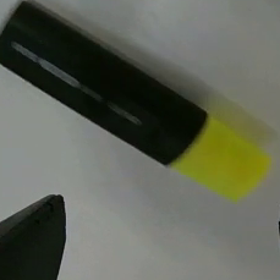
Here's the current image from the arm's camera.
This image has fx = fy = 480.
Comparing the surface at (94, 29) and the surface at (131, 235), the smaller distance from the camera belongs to the surface at (94, 29).
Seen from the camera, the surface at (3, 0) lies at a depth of 15.7 cm.
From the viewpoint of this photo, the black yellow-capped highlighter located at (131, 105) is 16.2 cm away.
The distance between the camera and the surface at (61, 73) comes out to 15.8 cm.
